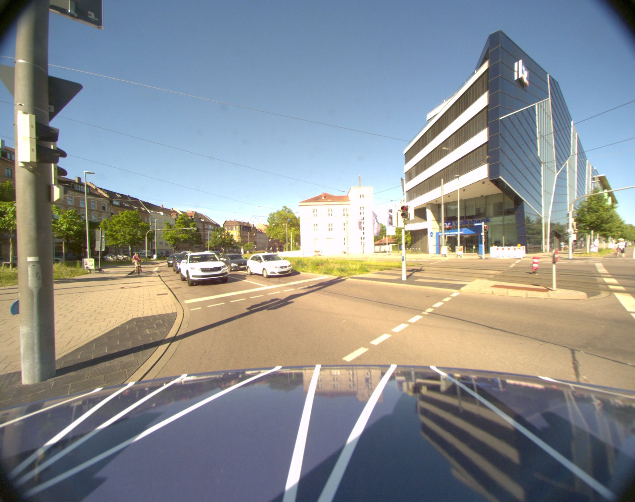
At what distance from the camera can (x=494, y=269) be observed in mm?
13546

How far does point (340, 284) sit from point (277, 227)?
72.5 meters

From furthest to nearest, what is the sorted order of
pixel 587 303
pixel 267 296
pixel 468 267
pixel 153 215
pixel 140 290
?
pixel 153 215
pixel 468 267
pixel 140 290
pixel 267 296
pixel 587 303

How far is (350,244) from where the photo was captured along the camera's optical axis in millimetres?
53710

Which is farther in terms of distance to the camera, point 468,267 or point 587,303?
point 468,267

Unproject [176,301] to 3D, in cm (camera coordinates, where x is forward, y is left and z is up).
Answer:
(823, 525, -179)

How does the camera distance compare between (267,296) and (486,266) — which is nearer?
(267,296)

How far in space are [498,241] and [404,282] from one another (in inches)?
1338

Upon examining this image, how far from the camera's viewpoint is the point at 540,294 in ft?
20.9

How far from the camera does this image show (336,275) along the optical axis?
12.3 metres

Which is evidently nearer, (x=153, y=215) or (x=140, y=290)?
(x=140, y=290)

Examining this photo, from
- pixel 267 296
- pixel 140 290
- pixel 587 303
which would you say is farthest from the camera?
pixel 140 290

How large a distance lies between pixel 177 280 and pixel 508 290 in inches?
665

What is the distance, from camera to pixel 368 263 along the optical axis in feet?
60.9

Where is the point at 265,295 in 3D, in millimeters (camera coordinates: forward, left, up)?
(8511, 2017, -1601)

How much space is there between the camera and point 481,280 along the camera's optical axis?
9627 millimetres

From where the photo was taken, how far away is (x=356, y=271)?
1408cm

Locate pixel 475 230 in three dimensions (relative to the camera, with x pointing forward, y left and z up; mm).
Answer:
(30595, -21508, 3169)

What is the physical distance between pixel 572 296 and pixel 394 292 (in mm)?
4540

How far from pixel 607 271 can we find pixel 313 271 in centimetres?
1518

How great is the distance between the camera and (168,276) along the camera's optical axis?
17.5 m

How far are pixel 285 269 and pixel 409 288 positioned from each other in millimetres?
6946

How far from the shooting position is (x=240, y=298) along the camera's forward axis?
27.1 ft
